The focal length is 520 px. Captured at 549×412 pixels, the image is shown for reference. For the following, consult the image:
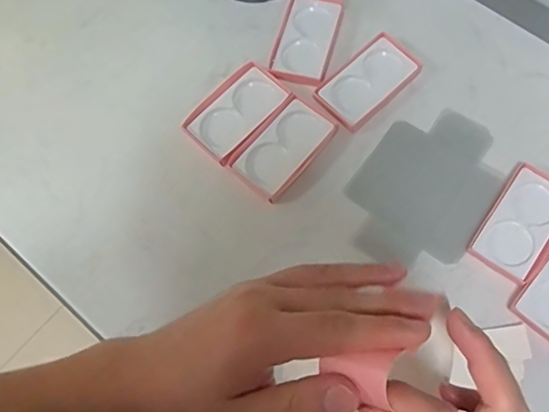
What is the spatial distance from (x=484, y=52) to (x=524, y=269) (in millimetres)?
326

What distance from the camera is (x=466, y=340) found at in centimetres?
26.1

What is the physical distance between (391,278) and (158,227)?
19.25 inches

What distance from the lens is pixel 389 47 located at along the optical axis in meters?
0.743

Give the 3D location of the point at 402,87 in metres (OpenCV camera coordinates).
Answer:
(0.186, -0.172, 0.731)

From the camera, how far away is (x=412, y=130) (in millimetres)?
716

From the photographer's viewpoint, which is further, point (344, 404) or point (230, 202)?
point (230, 202)

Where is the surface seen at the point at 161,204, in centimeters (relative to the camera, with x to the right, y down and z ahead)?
(-15.1, -0.2, 75.2)

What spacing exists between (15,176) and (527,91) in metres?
0.736

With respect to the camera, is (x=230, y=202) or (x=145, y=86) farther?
(x=145, y=86)

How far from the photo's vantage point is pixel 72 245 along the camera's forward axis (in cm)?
74.5

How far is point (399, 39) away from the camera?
0.751 metres

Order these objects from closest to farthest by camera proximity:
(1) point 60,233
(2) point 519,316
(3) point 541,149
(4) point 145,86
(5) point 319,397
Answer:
(5) point 319,397
(2) point 519,316
(3) point 541,149
(1) point 60,233
(4) point 145,86

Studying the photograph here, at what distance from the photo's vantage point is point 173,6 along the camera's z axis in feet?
2.829

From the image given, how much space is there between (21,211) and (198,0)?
409 mm

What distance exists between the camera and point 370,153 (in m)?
0.718

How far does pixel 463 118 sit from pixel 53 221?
0.583 meters

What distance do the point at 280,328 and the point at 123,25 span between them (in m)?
0.740

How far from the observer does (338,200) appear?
0.706m

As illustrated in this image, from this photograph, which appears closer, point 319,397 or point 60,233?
point 319,397

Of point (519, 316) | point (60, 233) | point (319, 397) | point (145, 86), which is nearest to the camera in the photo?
point (319, 397)

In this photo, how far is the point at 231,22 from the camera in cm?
83.1

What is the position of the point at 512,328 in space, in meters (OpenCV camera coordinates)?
(0.289, 0.150, 0.604)
